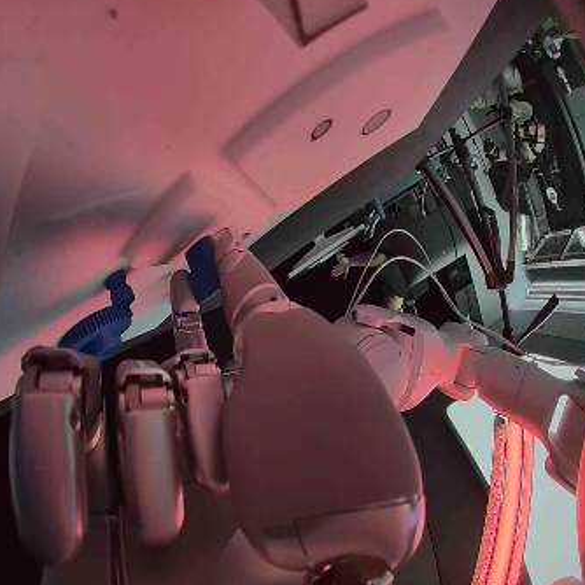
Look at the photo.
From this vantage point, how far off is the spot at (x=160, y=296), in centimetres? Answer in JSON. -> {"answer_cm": 19.9}
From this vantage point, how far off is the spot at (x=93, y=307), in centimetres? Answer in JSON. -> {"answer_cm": 11.8}
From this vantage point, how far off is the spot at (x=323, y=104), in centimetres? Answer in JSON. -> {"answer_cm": 9.5}
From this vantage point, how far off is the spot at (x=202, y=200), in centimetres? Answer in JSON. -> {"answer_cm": 10.9}
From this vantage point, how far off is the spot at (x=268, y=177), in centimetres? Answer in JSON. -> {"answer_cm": 13.1}
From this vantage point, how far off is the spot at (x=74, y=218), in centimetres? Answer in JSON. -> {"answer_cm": 5.9}
